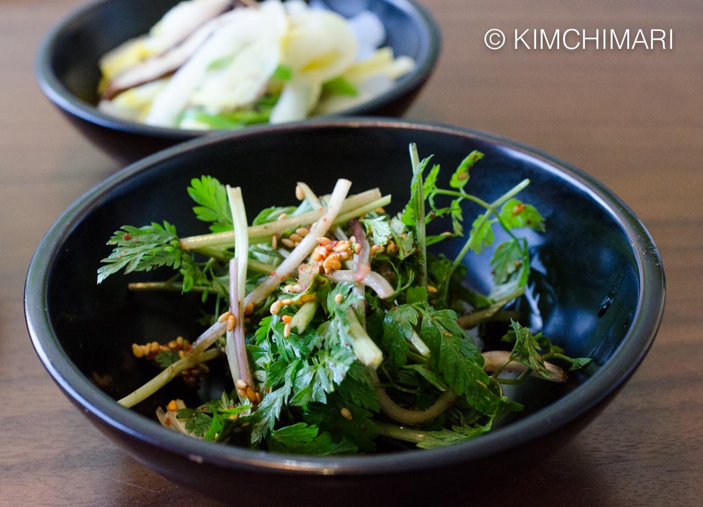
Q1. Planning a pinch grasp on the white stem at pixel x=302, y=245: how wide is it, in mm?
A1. 3 millimetres

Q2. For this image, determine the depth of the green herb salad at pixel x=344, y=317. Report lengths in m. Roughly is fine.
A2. 0.23 metres

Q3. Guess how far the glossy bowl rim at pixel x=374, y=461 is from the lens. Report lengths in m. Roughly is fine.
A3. 0.19 metres

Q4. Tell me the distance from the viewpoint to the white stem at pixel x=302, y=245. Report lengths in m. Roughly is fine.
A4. 0.26 metres

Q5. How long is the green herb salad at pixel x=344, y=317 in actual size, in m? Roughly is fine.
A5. 0.12 metres

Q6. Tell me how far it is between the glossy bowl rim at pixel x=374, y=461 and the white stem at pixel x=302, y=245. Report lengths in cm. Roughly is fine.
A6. 8 centimetres

